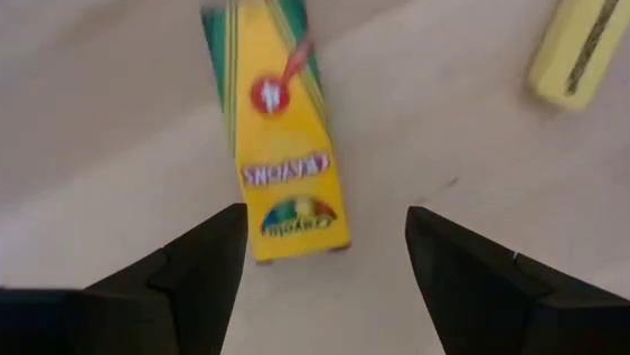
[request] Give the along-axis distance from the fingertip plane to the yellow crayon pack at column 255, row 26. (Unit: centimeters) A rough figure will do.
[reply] 4 centimeters
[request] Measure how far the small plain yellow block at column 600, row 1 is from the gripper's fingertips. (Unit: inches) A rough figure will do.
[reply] 5 inches
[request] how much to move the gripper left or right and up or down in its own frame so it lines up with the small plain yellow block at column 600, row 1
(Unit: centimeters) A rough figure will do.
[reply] 10 centimeters to the right; 6 centimeters up
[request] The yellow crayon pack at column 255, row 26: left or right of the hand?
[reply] Left
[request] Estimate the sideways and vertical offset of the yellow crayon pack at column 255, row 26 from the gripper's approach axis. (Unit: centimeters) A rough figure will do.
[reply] 2 centimeters to the left; 6 centimeters up
